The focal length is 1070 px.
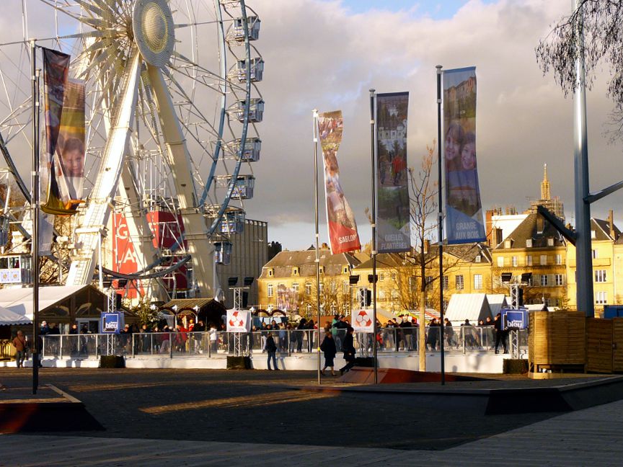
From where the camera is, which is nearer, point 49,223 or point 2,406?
point 2,406

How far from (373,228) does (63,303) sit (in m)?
27.3

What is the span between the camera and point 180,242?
68.5 meters

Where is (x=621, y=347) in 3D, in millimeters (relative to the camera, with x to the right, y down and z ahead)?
(8953, 3284, 30598)

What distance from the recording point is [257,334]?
140 feet

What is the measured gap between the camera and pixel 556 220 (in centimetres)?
3126

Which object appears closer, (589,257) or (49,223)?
(589,257)

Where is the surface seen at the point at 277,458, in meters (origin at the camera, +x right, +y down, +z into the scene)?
(-0.45, 2.99, 14.19)

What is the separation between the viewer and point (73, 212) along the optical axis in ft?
152

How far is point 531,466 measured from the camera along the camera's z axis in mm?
13051

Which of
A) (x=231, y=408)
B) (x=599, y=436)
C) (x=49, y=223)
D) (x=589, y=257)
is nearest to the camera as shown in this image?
(x=599, y=436)

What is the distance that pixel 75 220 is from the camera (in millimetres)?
76214

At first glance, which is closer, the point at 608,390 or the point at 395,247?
the point at 608,390

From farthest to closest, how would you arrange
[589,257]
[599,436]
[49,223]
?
[49,223], [589,257], [599,436]

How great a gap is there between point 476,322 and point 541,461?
41.3 meters

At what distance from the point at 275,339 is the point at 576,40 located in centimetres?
2903

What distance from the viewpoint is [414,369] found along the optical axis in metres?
39.8

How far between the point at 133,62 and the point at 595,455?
45122mm

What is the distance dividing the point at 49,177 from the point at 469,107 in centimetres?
2066

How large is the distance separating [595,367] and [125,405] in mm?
14421

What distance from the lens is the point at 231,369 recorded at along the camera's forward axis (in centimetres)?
4172

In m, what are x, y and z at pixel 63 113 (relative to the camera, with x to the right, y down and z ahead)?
(-10.35, -5.00, 44.86)

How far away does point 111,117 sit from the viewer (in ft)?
183
